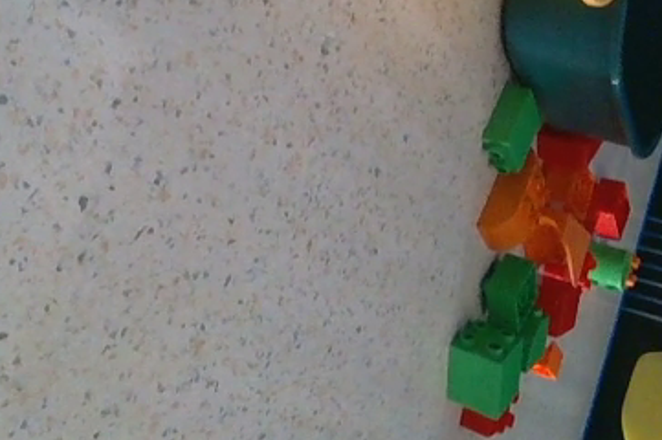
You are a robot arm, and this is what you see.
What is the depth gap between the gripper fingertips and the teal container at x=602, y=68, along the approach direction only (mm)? 262 mm.
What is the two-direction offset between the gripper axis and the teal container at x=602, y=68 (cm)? Right by 16.2 cm, down by 6.3 cm.
